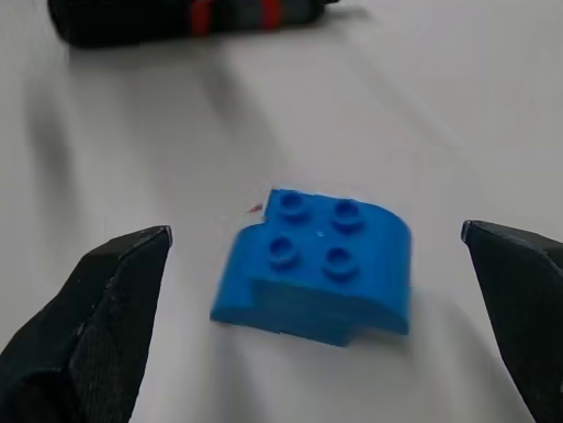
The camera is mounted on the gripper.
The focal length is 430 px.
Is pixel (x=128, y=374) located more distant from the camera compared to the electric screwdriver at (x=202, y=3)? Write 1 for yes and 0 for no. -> 0
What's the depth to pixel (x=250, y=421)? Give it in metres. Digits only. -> 0.123
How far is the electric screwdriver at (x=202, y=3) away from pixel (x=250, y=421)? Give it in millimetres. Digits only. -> 202
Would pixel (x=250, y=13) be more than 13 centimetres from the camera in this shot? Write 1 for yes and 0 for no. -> 1
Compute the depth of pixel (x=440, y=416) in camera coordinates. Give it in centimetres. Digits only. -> 12.0
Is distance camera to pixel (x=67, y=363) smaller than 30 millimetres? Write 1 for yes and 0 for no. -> 0
